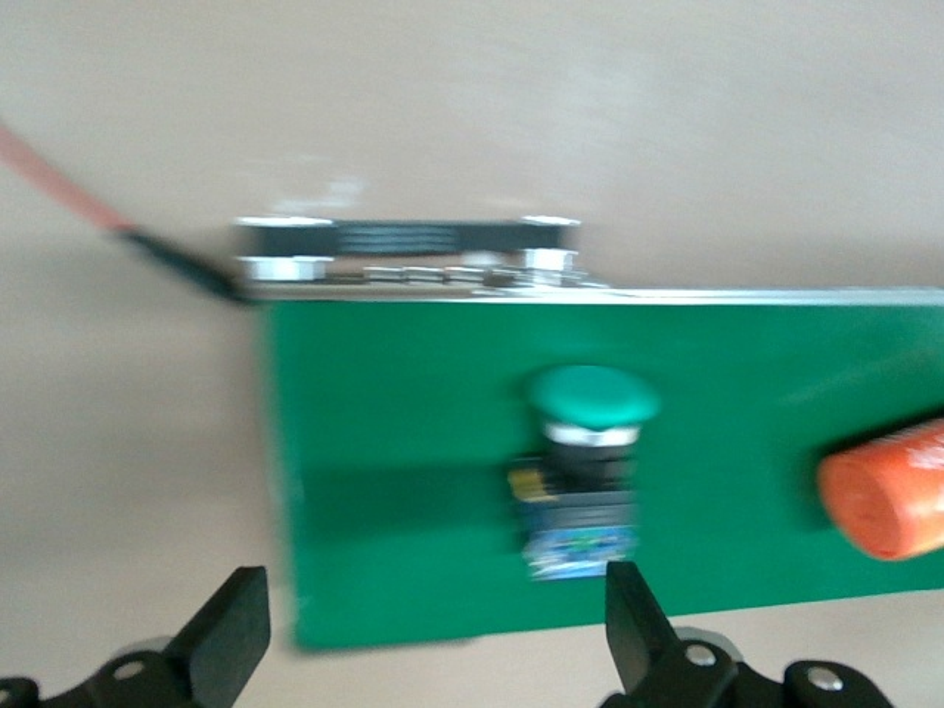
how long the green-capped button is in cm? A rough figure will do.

Measured along its longest side, the green-capped button is about 5 cm.

